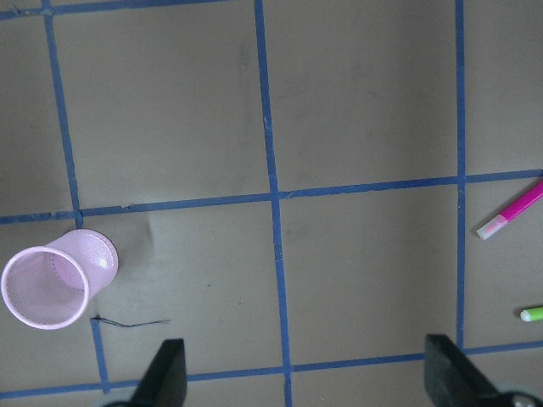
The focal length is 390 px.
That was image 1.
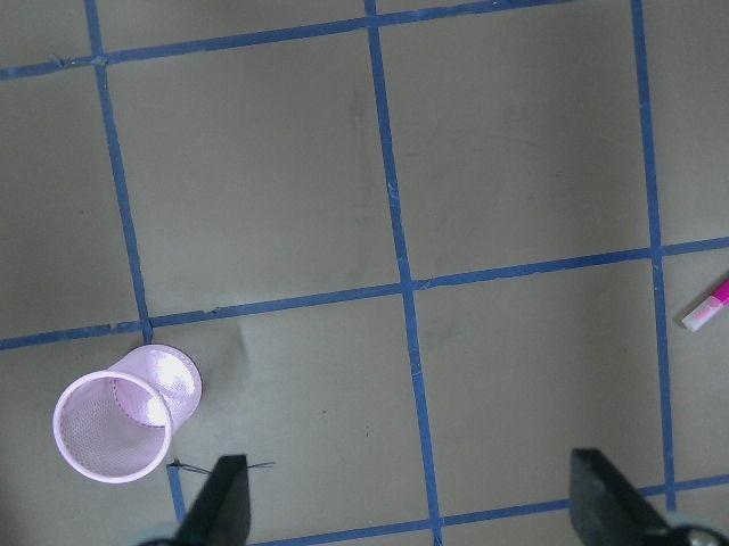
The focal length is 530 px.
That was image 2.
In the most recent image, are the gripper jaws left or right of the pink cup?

right

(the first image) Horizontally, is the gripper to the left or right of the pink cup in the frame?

right

